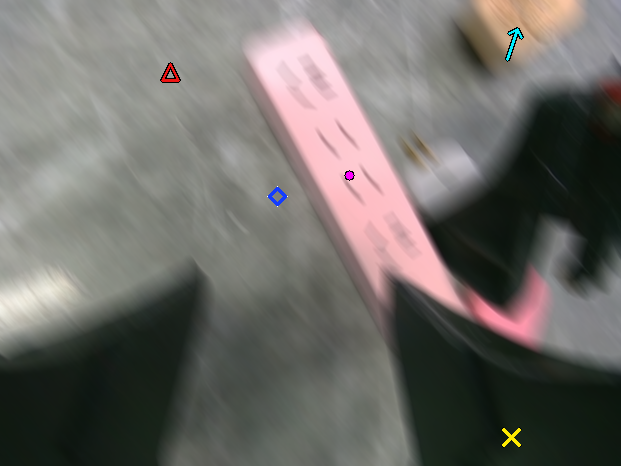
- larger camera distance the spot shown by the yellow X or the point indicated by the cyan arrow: The point indicated by the cyan arrow
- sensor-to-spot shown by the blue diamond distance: 8.5 in
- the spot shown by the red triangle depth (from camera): 8.0 in
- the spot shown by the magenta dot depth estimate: 8.2 in
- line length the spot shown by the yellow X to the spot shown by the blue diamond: 6.8 in
